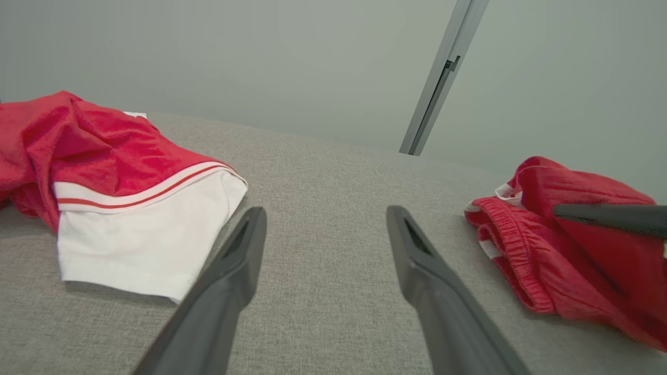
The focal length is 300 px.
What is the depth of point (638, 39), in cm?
67.4
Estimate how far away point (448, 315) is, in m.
0.065
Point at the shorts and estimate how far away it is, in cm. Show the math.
Pixel: (585, 266)
Endpoints: (567, 319), (611, 179)
Apparent size = √((611 − 567)² + (319 − 179)²) = 147 px
Physical size ≈ 11.6 cm
Distance from the camera = focal length × physical size ÷ apparent size = 300 × 11.6 ÷ 147 = 23.7 cm
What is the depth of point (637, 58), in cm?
70.0
